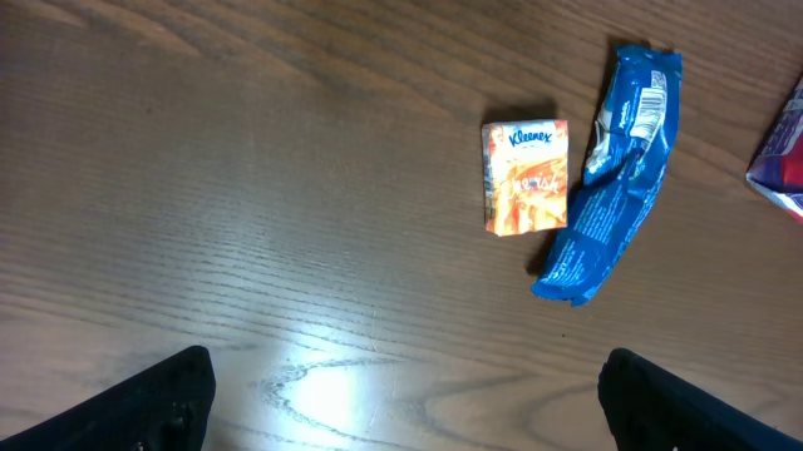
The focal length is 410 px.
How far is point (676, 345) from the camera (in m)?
0.363
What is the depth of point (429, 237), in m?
0.293
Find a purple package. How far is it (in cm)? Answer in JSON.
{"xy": [776, 168], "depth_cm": 32.0}
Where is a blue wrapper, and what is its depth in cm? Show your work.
Location: (636, 119)
Edges: (572, 303), (662, 51)
Size in pixels = √((662 − 572)² + (303 − 51)²) = 268 px
True size ≈ 19.1 cm
Distance from the camera = focal length × true size ÷ size in pixels = 410 × 19.1 ÷ 268 = 29.2 cm
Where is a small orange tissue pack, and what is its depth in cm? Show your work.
Location: (525, 145)
Edges: (524, 122), (529, 231)
Size in pixels = √((529 − 524)² + (231 − 122)²) = 109 px
True size ≈ 7.2 cm
Distance from the camera = focal length × true size ÷ size in pixels = 410 × 7.2 ÷ 109 = 27.1 cm
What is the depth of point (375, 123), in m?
0.268
